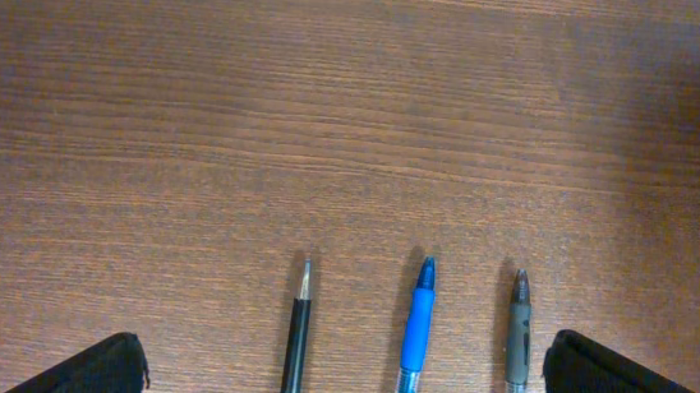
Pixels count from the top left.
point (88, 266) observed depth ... 0.215 metres
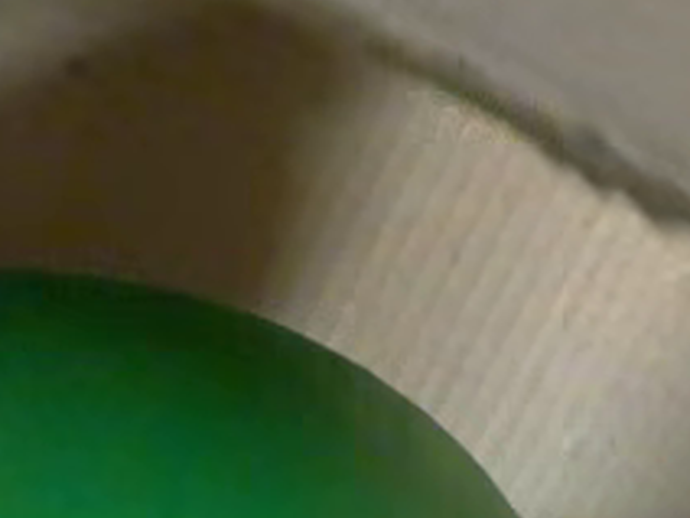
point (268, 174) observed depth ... 0.149 metres
